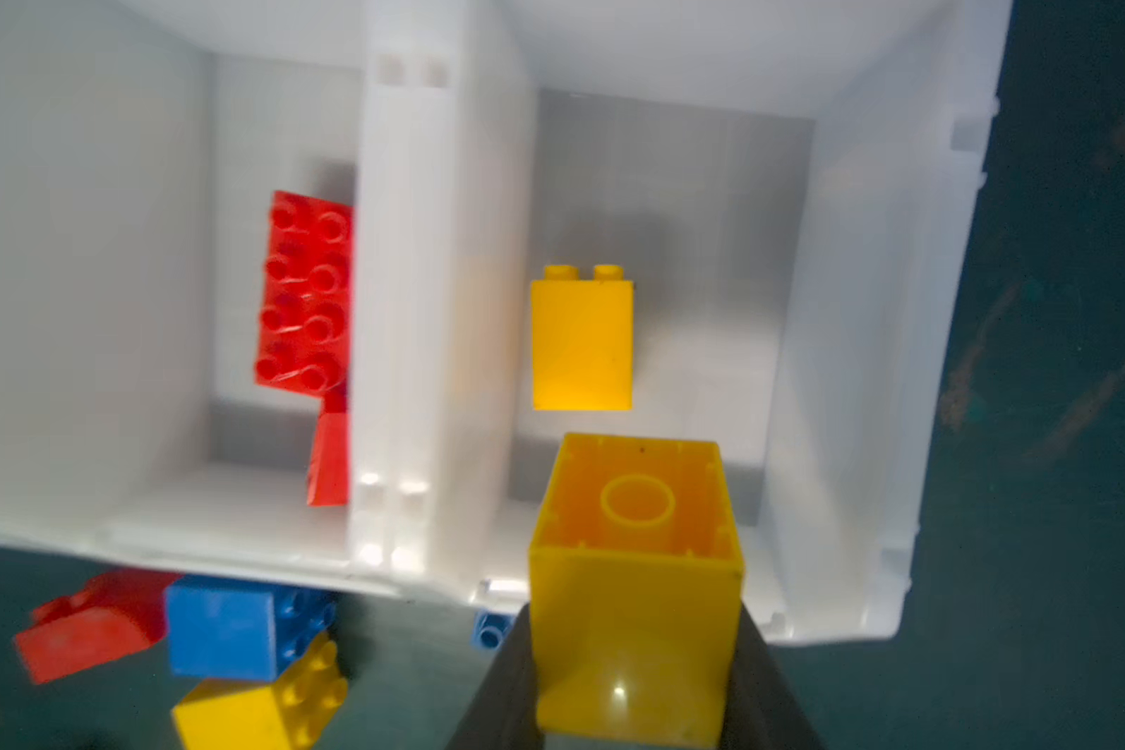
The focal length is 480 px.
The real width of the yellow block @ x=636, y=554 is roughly 33 mm.
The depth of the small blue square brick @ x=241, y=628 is 169 mm.
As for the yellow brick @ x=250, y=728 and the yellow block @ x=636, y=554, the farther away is the yellow brick.
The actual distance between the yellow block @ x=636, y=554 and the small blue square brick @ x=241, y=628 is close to 178 mm.
